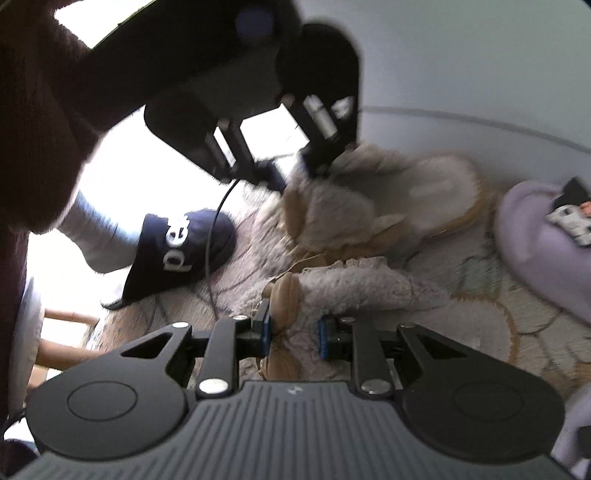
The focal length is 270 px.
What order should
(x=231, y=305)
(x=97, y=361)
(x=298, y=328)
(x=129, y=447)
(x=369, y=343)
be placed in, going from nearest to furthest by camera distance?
(x=129, y=447) → (x=97, y=361) → (x=369, y=343) → (x=298, y=328) → (x=231, y=305)

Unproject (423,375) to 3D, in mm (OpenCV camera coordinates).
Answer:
(32, 33, 57)

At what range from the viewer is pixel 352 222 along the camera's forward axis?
0.169 m

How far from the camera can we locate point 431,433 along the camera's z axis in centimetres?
3.9

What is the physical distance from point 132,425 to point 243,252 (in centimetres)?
29.7

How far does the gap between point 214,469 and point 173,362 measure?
40 millimetres

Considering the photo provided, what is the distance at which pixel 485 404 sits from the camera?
0.043 meters

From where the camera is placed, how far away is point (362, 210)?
17.0 centimetres

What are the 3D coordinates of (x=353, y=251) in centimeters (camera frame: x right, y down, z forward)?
(3.7, 0.6, 17.0)

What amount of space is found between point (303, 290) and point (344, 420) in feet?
0.238

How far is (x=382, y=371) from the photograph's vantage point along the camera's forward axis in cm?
6.3

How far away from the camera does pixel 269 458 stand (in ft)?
0.124

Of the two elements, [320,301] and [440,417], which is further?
[320,301]

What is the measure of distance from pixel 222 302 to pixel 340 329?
242 millimetres

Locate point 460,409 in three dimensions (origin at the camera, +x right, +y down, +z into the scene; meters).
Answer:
(0.036, 0.036, 0.044)

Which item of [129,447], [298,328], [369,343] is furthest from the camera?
[298,328]

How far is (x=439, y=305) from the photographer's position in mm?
154

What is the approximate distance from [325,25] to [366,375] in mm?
125

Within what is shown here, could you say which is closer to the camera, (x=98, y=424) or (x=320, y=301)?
(x=98, y=424)

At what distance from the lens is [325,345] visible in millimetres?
96

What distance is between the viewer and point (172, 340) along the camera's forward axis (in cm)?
7.7

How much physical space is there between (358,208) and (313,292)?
2.93 inches

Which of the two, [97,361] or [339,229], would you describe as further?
[339,229]
